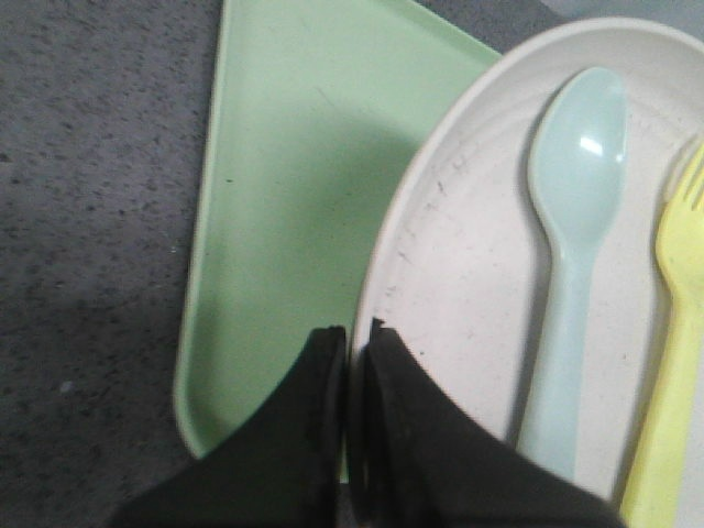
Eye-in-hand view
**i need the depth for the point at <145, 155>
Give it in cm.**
roughly 21.7 cm

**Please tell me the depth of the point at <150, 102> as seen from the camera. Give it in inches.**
roughly 8.9 in

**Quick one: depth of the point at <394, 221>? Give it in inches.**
roughly 4.6 in

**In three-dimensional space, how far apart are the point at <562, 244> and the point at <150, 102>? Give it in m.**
roughly 0.170 m

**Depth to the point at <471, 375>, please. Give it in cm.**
roughly 15.5 cm

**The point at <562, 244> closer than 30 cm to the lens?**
yes

